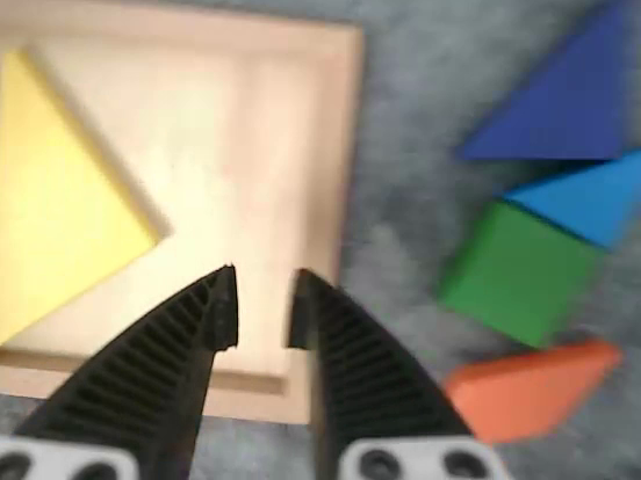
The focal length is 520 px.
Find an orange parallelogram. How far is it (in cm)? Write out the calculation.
Pixel: (525, 388)
Edges: (529, 353), (546, 432)
Span in the image = √((546 − 529)² + (432 − 353)²) = 81 px
Real span ≈ 2.6 cm
Distance = focal length × real span / span in the image = 520 × 2.6 / 81 = 16.7 cm
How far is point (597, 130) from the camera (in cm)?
15.3
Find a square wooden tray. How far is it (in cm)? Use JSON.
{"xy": [131, 19], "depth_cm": 15.0}
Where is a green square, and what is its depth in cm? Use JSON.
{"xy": [513, 273], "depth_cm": 15.6}
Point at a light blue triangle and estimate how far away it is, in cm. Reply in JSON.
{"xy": [583, 203], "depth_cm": 15.5}
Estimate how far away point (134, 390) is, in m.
0.083
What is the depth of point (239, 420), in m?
0.173
